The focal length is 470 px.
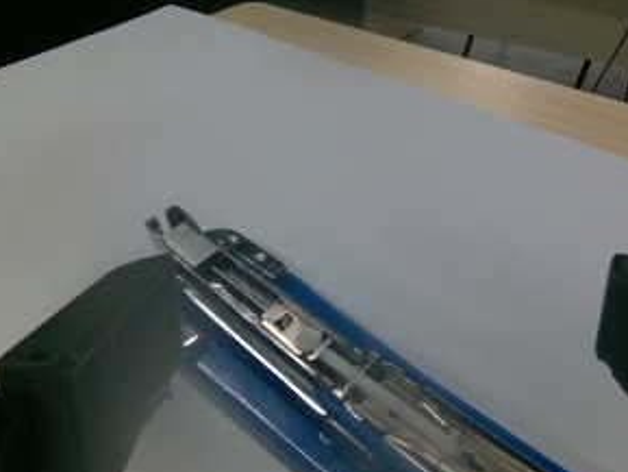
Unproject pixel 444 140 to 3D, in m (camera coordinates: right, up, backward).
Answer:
(0.078, 0.057, -0.276)

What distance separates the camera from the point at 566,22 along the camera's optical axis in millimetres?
1166

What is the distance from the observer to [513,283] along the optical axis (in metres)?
0.195

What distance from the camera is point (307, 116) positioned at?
312mm

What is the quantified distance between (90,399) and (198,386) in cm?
12.2

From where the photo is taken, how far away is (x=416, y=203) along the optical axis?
23.8 cm

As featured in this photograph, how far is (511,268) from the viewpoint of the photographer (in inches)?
7.90

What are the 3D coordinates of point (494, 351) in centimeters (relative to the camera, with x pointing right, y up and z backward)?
(6.8, -4.4, -17.4)

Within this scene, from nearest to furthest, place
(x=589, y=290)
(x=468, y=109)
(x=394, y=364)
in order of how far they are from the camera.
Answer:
(x=394, y=364) → (x=589, y=290) → (x=468, y=109)

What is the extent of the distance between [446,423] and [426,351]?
0.054 metres

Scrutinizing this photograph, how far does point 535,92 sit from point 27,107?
380 millimetres

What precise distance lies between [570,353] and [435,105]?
188 mm

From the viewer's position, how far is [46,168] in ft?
0.984

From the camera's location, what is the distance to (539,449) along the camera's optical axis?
14.7 centimetres

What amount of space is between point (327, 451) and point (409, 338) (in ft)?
0.187

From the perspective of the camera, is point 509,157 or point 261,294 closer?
point 261,294

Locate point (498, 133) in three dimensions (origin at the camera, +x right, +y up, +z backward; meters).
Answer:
(0.110, 0.061, -0.274)

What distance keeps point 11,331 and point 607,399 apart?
0.236m

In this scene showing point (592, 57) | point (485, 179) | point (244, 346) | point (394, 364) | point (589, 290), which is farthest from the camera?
point (592, 57)

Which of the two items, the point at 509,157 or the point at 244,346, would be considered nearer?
the point at 244,346

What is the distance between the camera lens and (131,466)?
0.160 m

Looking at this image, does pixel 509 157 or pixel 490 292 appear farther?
pixel 509 157

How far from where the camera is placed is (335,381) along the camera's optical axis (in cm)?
13.9
